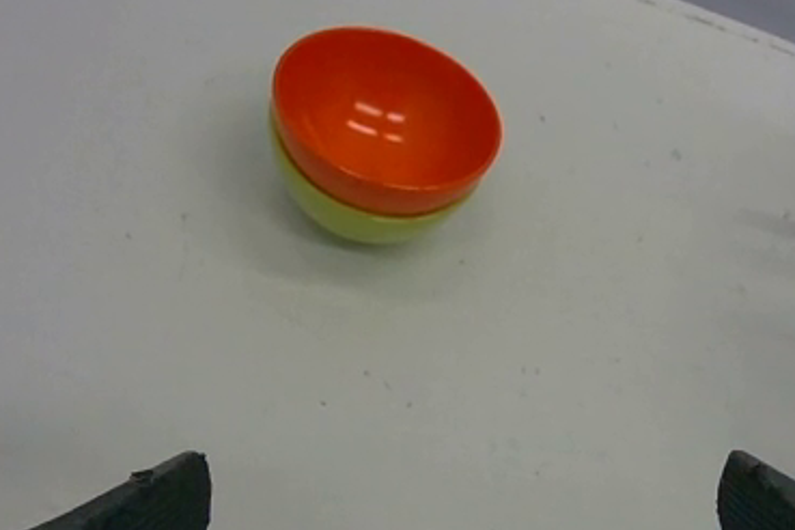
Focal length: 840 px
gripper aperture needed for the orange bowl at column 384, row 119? 10.9 cm
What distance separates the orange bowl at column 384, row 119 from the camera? 44.4 cm
